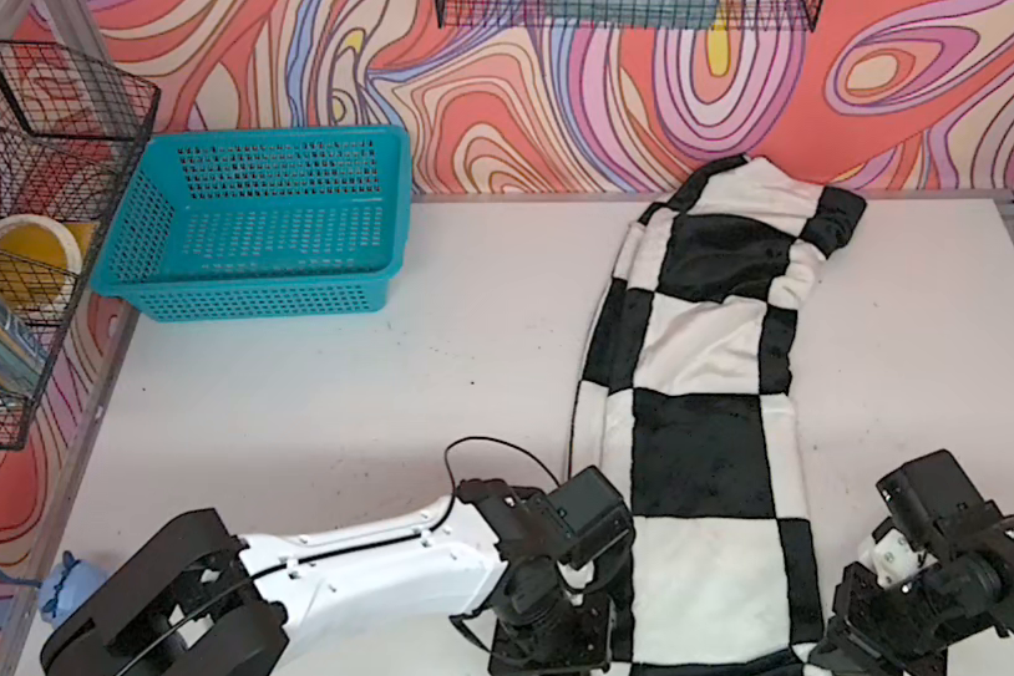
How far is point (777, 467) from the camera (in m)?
0.969
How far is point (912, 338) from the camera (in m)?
1.084
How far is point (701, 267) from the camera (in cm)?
110.9
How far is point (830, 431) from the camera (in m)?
1.007
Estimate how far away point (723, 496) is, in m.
0.937
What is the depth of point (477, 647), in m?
0.702
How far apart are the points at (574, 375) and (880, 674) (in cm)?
45.1
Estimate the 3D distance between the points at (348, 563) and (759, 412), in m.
0.595
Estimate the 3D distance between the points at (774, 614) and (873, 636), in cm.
15.3
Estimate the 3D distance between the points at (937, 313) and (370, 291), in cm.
67.6
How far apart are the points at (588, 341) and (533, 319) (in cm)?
8.0
